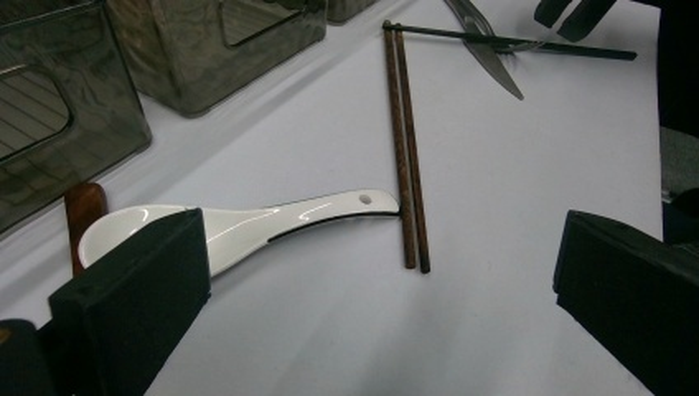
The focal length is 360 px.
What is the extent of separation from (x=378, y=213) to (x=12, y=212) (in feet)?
0.53

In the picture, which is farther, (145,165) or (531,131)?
(531,131)

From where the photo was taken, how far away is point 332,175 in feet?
0.65

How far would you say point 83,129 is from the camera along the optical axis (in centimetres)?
16.2

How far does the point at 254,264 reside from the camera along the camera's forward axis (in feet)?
0.52

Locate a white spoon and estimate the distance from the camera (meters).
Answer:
(248,225), 0.159 meters

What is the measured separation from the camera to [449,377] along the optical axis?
13.6cm

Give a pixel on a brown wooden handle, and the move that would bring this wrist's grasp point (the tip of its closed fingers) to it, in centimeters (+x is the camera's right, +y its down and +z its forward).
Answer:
[81,213], offset (-13.0, 0.0, 4.7)

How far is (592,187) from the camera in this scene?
21.4 centimetres

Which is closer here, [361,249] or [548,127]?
[361,249]

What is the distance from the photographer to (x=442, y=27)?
0.34m

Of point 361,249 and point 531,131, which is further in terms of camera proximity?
point 531,131

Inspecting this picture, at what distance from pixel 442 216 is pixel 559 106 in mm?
158

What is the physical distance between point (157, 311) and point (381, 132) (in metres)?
0.18

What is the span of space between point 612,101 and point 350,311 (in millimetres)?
274

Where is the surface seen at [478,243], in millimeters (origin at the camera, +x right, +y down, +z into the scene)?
(65, 23, 179)

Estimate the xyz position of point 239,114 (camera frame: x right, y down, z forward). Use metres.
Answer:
(-0.069, -0.053, 0.226)

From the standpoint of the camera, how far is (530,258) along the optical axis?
176 millimetres

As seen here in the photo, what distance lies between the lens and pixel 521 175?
214 mm
